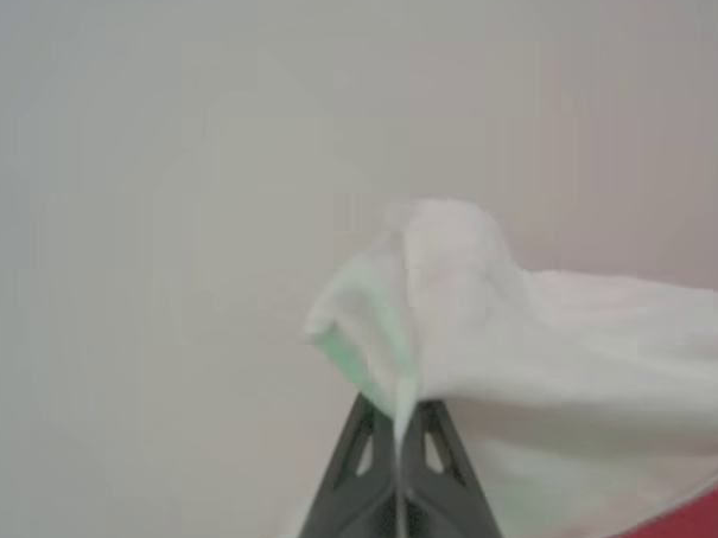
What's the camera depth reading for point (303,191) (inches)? About 12.8 in
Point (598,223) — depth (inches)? About 13.0 in
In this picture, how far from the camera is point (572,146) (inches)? About 12.8 in
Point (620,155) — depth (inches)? About 12.9 in
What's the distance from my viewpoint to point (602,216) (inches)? About 13.0 in
